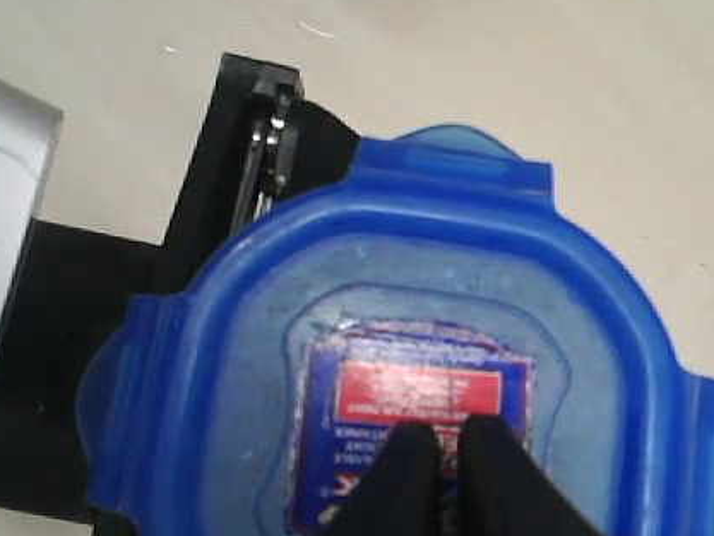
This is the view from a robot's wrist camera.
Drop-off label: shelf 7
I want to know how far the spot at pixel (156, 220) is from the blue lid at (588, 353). 22.4 cm
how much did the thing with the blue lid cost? I can't tell the price from a photo.
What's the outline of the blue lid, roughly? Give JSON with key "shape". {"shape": "rounded square"}
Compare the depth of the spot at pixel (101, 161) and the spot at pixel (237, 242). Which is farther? the spot at pixel (101, 161)
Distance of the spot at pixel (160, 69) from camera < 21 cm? no
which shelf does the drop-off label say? The label says shelf 7.
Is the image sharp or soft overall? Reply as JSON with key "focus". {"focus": "soft"}
